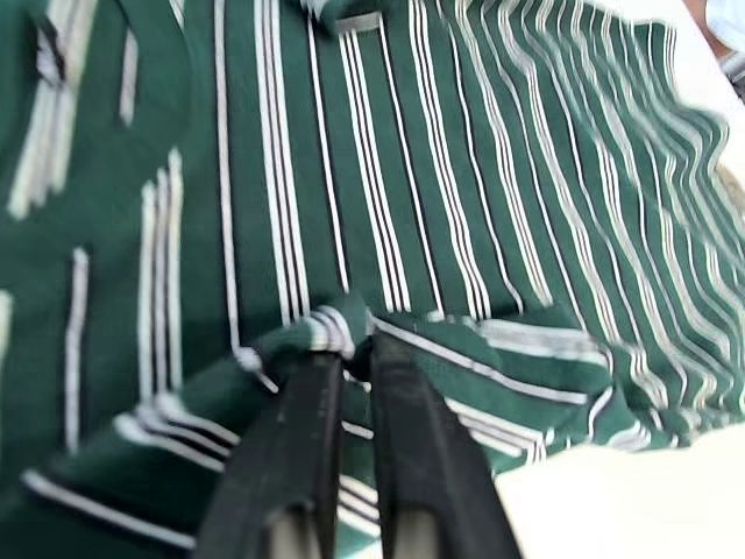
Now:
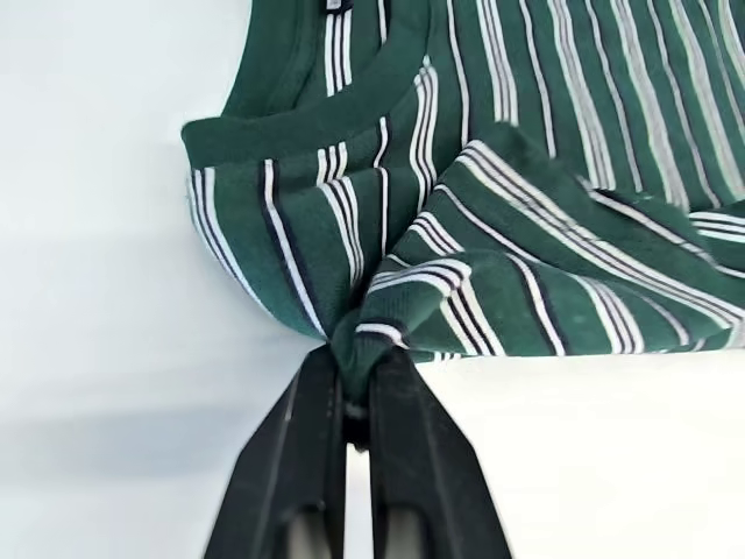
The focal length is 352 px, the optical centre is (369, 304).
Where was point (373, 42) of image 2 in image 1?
[108, 117]
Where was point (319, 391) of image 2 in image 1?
on the gripper
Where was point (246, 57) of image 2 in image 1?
out of view
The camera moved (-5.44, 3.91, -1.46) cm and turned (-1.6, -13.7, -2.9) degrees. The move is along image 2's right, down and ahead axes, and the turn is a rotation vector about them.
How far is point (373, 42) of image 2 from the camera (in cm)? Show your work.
Same point in image 1: (108, 117)
Lens distortion: small
With the camera's turn undone = (108, 117) rotated by (1.6, 13.7, 2.9) degrees = (226, 119)
Shift in x = 226 - 373 = -147 px
Pixels from centre = 226 - 369 = -143 px
Depth = (focal length · move right - pixels from centre · move ahead) / shift = (352 · (-5.44) - (-143) · (-1.46)) / (-147) = (-1914.88 - 208.78) / (-147) = -2123.66 / (-147) = 14.4 cm
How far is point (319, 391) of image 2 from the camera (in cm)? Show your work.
Same point in image 1: it moves with the camera, so can't triangulate
Estimated depth ≈ 6.8 cm
